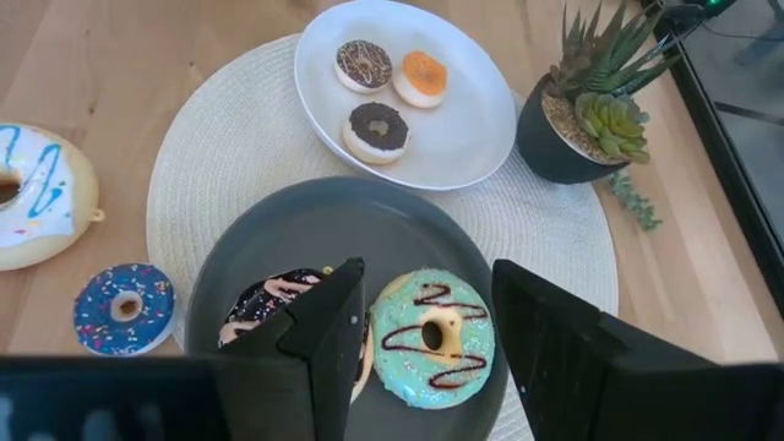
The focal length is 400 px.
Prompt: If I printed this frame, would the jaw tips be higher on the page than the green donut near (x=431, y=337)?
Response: yes

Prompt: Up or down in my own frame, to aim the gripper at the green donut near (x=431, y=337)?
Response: down

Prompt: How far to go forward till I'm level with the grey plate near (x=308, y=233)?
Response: 14.6 centimetres

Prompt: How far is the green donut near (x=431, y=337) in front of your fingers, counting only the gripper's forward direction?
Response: 11.4 centimetres

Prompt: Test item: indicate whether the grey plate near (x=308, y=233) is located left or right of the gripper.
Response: left

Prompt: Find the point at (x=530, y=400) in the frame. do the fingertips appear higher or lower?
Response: higher

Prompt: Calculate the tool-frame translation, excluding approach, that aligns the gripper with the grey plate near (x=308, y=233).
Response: left: 6.5 centimetres; down: 4.5 centimetres

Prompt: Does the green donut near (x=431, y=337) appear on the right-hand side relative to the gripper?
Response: yes

